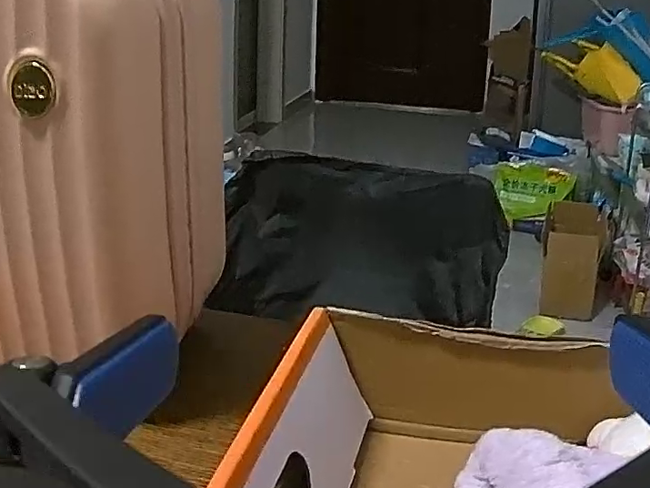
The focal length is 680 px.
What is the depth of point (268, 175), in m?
1.192
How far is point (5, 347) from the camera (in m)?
0.317
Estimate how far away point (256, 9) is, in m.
3.812
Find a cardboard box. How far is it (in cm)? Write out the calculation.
Position in the image: (573, 238)
Opposite edges: (542, 258), (599, 262)
Size in the image = sqrt((599 - 542)^2 + (262 - 258)^2) = 57 px
True size: about 16.9 cm
Depth = focal length * true size / size in the image = 680 * 16.9 / 57 = 201.6 cm
